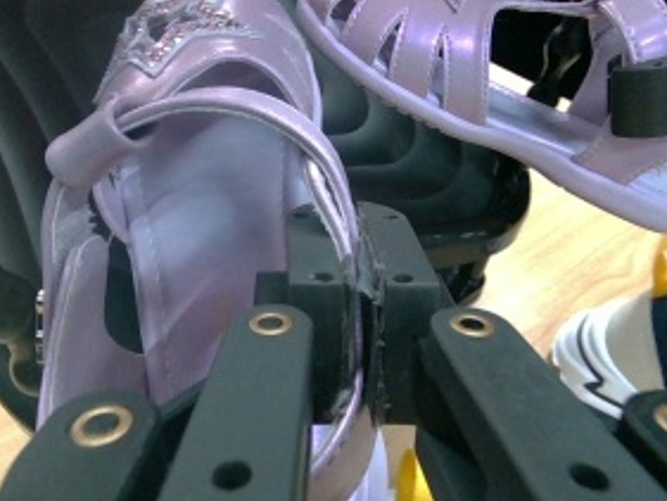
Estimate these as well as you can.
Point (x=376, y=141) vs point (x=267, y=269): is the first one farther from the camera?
yep
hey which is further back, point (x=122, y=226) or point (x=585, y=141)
point (x=585, y=141)
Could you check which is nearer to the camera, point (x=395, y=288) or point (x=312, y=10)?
point (x=395, y=288)
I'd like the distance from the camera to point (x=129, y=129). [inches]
3.9 inches
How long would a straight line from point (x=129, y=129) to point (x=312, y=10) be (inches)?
4.9 inches
